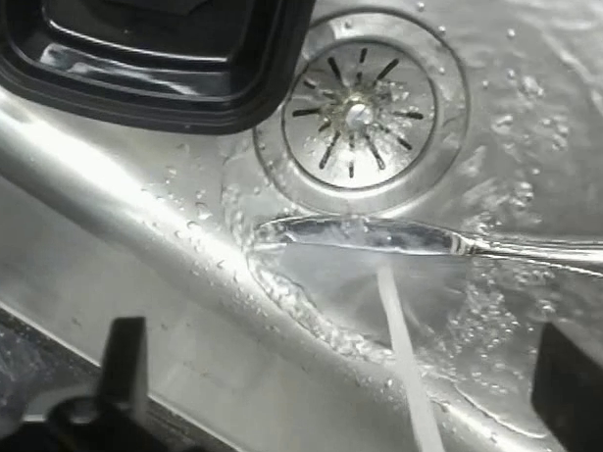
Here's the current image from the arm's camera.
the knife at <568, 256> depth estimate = 430 millimetres
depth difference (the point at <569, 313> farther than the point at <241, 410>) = 91 millimetres
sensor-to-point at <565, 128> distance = 398 millimetres
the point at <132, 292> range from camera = 360 millimetres
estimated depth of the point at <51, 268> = 327 millimetres
